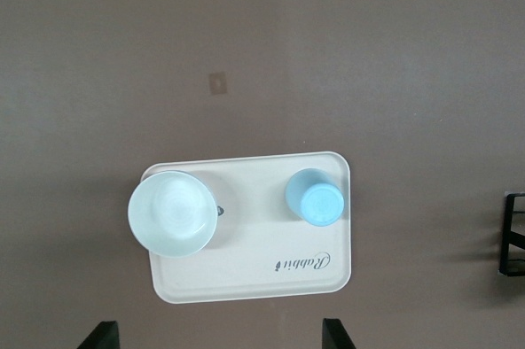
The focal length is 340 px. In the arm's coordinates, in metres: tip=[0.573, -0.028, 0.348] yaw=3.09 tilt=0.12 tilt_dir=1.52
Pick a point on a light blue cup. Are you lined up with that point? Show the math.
Light blue cup: pixel (313, 196)
Where the gripper would land: (237, 188)
Offset right in the picture ≈ 0.096 m
Offset up in the picture ≈ 0.006 m (measured in the arm's xy plane; from this camera angle, the point appears below the landing spot)
Picture right, in the arm's axes = (cos(yaw), sin(yaw)) = (cos(3.09), sin(3.09)) = (-0.999, 0.052)
Picture up, in the arm's axes = (-sin(yaw), cos(yaw)) = (-0.052, -0.999)
Move = offset right · picture right + offset up · picture up = 0.096 · (-0.999, 0.052) + 0.006 · (-0.052, -0.999) = (-0.096, -0.001) m
Target = tip + move = (0.573, -0.028) + (-0.096, -0.001) = (0.477, -0.029) m
Length of the move = √((-0.096)² + (-0.001)²) = 0.096 m
Lined up (within 0.02 m)? 0.096 ≥ 0.02, so no
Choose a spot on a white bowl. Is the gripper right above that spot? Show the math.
White bowl: pixel (173, 209)
Where the gripper would land: (237, 188)
Offset right in the picture ≈ -0.093 m
Offset up in the picture ≈ -0.026 m
Picture right, in the arm's axes = (cos(yaw), sin(yaw)) = (cos(3.09), sin(3.09)) = (-0.999, 0.052)
Picture up, in the arm's axes = (-sin(yaw), cos(yaw)) = (-0.052, -0.999)
Move = offset right · picture right + offset up · picture up = -0.093 · (-0.999, 0.052) + (-0.026) · (-0.052, -0.999) = (0.094, 0.021) m
Target = tip + move = (0.573, -0.028) + (0.094, 0.021) = (0.667, -0.007) m
Length of the move = √(0.094² + 0.021²) = 0.096 m
Lined up (within 0.02 m)? 0.096 ≥ 0.02, so no
